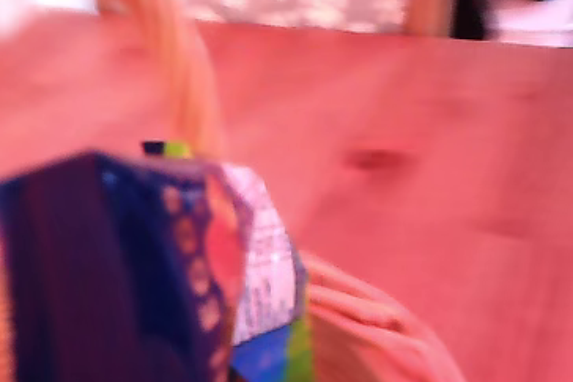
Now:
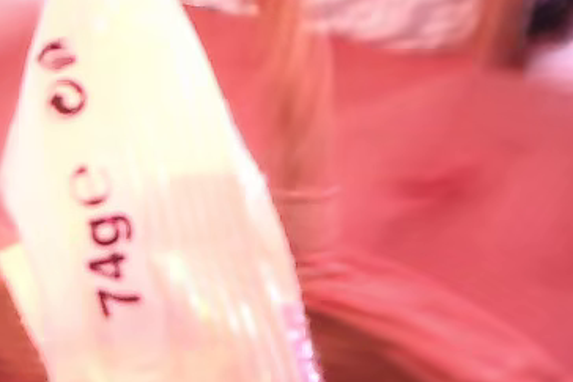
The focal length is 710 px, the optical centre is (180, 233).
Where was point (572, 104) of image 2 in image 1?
[507, 70]
